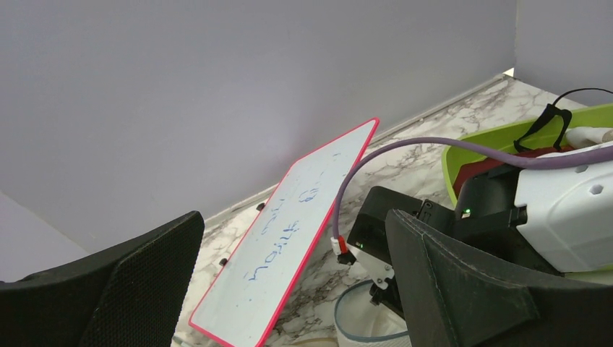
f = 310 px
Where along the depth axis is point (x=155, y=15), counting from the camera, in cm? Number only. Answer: 54.7
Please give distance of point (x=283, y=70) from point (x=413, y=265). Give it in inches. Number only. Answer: 24.3
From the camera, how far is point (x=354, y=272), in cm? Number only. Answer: 55.2
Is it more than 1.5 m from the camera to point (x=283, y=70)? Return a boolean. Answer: False
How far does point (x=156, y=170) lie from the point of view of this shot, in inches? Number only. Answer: 27.6
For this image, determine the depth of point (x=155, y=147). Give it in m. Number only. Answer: 0.671
